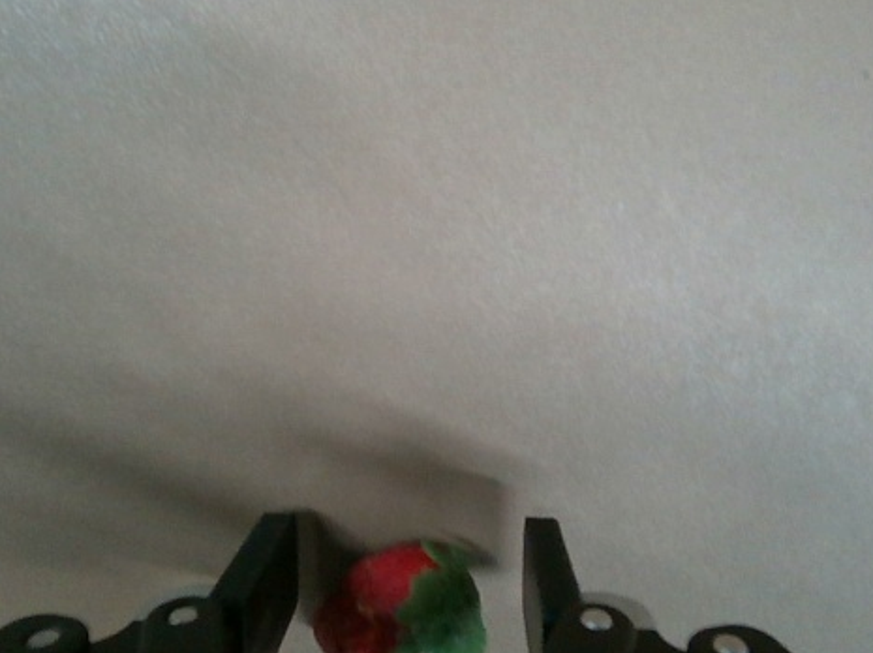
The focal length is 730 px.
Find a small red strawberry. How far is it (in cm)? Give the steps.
Location: (400, 625)
Edges: (319, 645), (480, 613)
Apparent size = √((480 - 319)² + (645 - 613)²) = 164 px
Actual size ≈ 3.3 cm
Depth = focal length · actual size / apparent size = 730 · 3.3 / 164 = 14.7 cm
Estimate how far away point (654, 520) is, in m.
0.166
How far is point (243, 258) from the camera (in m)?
0.147
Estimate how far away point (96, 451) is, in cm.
15.0
